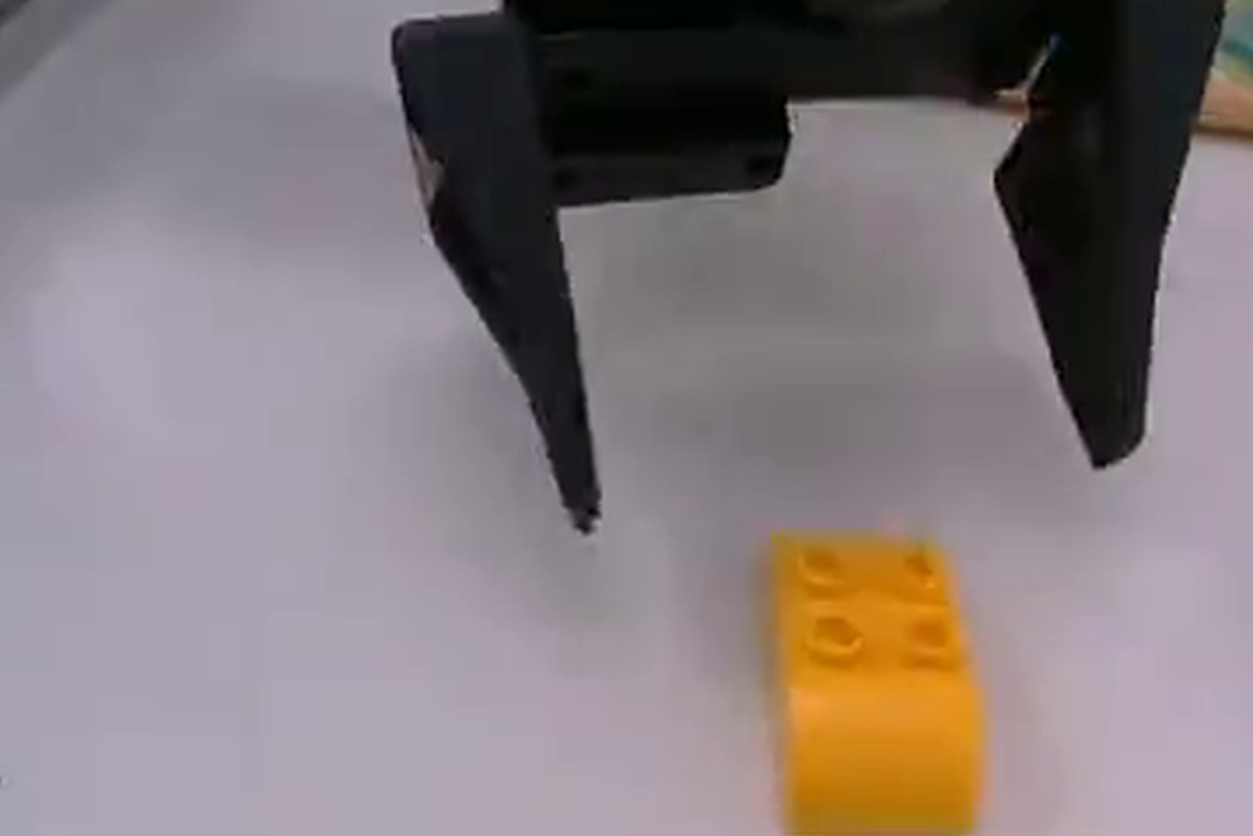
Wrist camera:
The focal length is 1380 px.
open gripper how much for the block at pixel (880,725)? Report lengths in m. -> Approximately 0.033 metres.
